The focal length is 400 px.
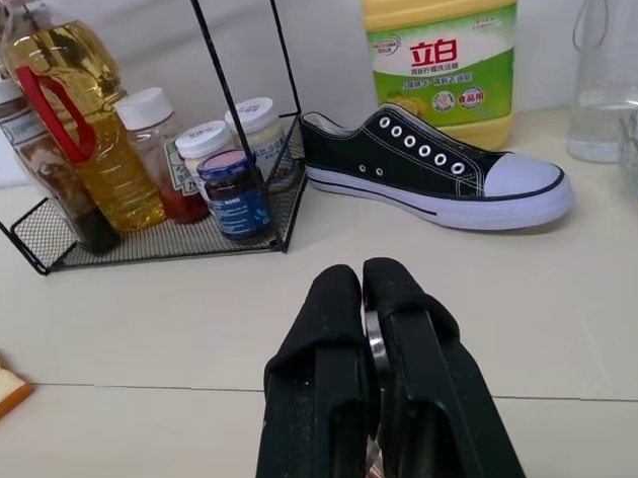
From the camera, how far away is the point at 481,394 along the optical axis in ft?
0.20

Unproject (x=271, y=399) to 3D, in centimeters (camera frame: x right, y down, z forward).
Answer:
(-0.7, 2.5, 6.2)

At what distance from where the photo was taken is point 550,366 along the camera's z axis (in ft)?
0.78

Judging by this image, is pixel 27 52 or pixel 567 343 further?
pixel 27 52

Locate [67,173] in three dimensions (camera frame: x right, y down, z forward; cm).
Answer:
(-26.4, -6.9, 41.3)

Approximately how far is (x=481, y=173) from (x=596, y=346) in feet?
0.50

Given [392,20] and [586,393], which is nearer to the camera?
[586,393]

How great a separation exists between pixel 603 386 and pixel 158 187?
1.411 feet

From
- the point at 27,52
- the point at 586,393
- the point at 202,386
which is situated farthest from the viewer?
the point at 27,52

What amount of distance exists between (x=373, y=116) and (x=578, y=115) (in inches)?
7.92

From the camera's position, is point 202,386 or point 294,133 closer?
point 202,386

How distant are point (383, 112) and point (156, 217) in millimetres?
291

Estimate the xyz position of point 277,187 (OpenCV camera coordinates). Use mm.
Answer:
(-47, -59, 464)

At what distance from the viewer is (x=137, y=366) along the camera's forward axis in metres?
0.31

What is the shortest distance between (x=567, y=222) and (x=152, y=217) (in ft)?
1.42

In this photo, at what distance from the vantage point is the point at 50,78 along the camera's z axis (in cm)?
38.6

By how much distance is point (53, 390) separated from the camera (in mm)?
306

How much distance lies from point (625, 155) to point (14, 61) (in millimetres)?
560

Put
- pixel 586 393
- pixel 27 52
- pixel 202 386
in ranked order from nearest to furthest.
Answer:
pixel 586 393, pixel 202 386, pixel 27 52

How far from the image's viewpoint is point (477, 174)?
0.33 m

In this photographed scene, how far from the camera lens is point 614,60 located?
1.131ft

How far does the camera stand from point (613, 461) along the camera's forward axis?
0.634 feet

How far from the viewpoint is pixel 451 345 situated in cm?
6.9
